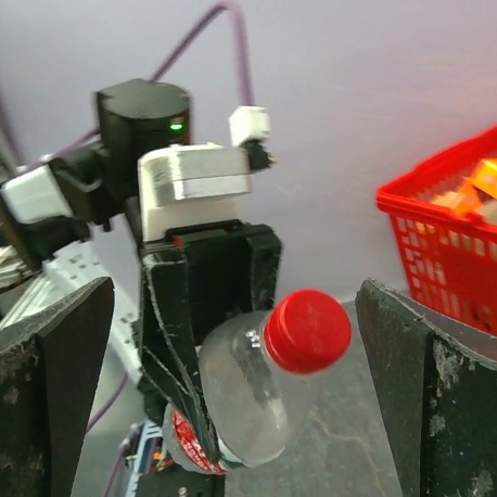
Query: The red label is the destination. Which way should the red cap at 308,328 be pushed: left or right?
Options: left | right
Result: left
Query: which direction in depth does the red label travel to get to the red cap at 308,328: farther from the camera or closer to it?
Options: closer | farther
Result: closer
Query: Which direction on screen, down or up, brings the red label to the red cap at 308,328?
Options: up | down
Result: up
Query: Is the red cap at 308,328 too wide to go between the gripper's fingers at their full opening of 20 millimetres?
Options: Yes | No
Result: Yes
